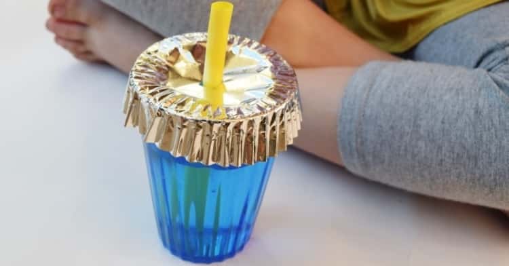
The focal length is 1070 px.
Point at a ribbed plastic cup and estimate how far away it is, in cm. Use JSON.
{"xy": [204, 205], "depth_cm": 53.7}
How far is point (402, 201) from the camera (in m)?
0.628
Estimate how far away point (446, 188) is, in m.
0.592
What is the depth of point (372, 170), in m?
0.602
